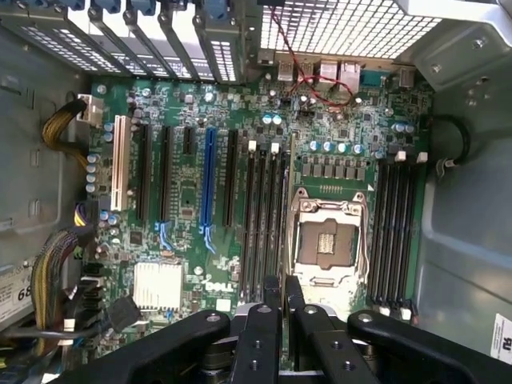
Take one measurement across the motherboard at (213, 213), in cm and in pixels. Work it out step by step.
Actual size ≈ 30.3 cm
Edge pixels: (98, 216), (420, 208)
Apparent size = √((420 − 98)² + (216 − 208)²) = 322 px
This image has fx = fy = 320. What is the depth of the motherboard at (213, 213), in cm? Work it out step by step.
Depth = focal length × actual size / apparent size = 320 × 30.3 / 322 = 30.1 cm
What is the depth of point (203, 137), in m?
0.295
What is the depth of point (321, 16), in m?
0.192
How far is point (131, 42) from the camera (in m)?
0.212
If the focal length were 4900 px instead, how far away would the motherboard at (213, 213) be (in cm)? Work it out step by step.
Depth = focal length × actual size / apparent size = 4900 × 30.3 / 322 = 461.1 cm
